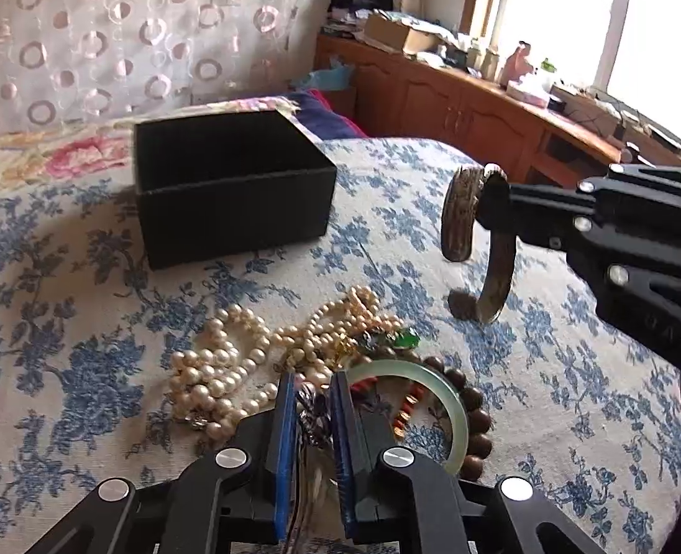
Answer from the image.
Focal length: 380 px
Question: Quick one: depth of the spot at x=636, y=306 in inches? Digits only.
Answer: 3.6

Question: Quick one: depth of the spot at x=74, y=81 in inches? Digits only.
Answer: 54.5

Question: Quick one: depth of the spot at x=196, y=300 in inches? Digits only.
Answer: 8.4

